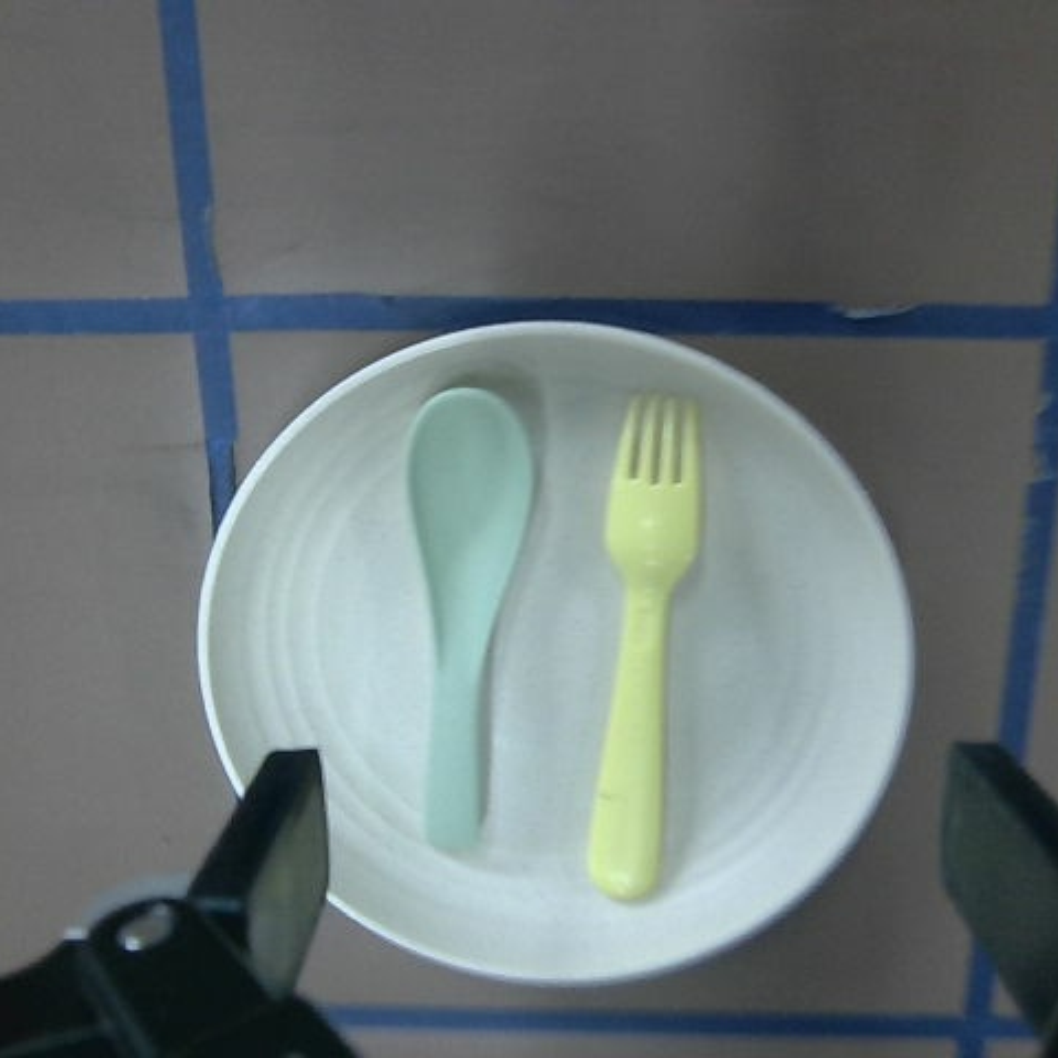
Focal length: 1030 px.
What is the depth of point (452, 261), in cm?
28.5
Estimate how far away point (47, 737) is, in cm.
32.8
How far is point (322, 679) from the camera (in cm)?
31.3
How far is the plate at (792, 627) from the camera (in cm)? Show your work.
Actual size ≈ 20.2 cm
Edges: (337, 386), (782, 911)
Apparent size = √((782 − 337)² + (911 − 386)²) = 688 px
Depth = focal length × actual size / apparent size = 1030 × 20.2 / 688 = 30.2 cm
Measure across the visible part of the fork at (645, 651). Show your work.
Actual size ≈ 15.6 cm
Edges: (632, 899), (660, 395)
Apparent size = √((660 − 632)² + (899 − 395)²) = 505 px
